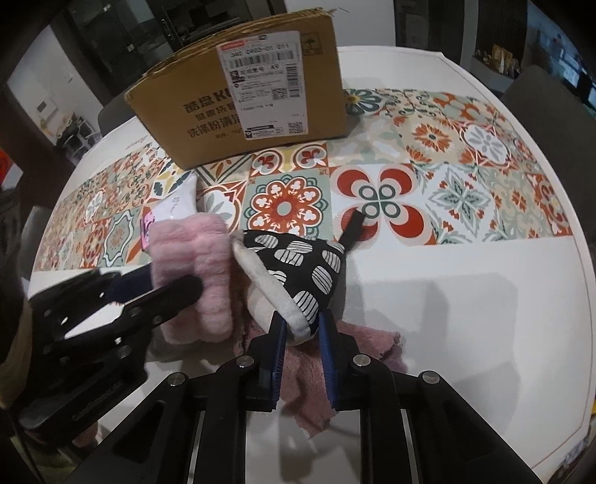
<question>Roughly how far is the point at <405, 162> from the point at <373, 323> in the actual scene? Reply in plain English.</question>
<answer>Approximately 172 mm.</answer>
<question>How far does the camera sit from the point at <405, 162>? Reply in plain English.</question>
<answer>The camera is 216 mm from the point at <405, 162>.</answer>
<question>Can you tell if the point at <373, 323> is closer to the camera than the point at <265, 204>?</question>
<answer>Yes</answer>
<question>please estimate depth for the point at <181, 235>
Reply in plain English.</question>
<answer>I'd estimate 119 mm.</answer>
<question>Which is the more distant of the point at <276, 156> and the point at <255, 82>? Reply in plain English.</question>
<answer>The point at <276, 156> is the more distant one.</answer>
